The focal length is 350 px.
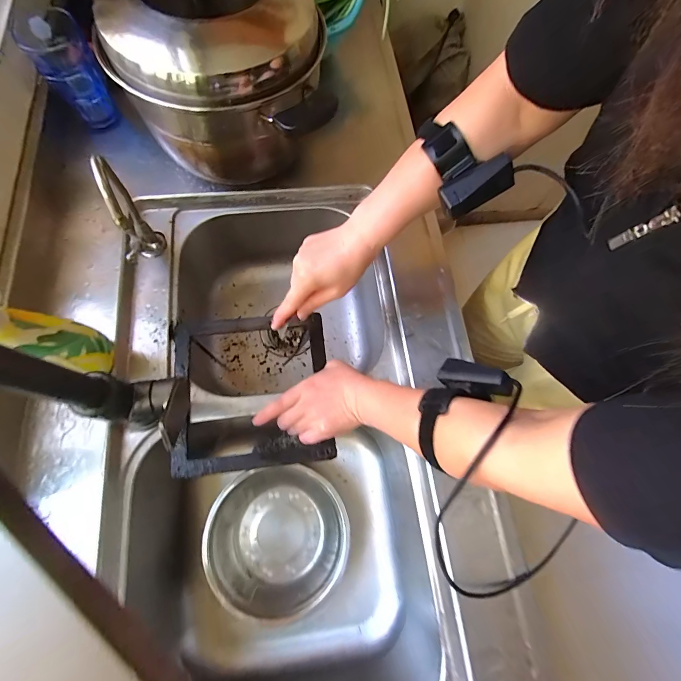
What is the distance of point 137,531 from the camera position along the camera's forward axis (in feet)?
1.71

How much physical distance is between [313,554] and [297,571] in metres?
0.03

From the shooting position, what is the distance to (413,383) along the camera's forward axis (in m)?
0.47

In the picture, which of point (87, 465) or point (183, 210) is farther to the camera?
point (183, 210)

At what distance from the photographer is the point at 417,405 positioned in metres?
0.34

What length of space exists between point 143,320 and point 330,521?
1.387 ft

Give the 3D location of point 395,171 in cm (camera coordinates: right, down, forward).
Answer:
(5.9, -18.3, 37.5)

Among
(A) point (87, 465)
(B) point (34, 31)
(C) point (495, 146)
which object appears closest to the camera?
(C) point (495, 146)

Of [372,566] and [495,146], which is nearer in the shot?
[495,146]

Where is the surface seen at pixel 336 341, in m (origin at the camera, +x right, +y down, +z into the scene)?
(-0.008, 0.002, 0.667)

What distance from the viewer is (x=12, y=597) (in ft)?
0.35

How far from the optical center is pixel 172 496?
0.57m

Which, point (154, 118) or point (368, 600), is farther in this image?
point (368, 600)

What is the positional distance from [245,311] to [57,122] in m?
0.44

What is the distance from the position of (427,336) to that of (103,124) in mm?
616

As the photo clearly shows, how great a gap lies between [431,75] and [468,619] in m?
1.24

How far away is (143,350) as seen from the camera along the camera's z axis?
0.47 metres

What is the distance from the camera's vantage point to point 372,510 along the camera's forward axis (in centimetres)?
59.2

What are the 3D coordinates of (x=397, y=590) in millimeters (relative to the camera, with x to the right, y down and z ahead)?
(88, 382, 530)

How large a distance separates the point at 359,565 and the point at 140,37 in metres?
0.77

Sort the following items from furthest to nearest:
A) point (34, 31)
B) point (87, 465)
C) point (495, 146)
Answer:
point (34, 31)
point (87, 465)
point (495, 146)

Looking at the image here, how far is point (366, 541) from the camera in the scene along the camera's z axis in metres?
0.57

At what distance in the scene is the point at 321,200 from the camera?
0.56 metres
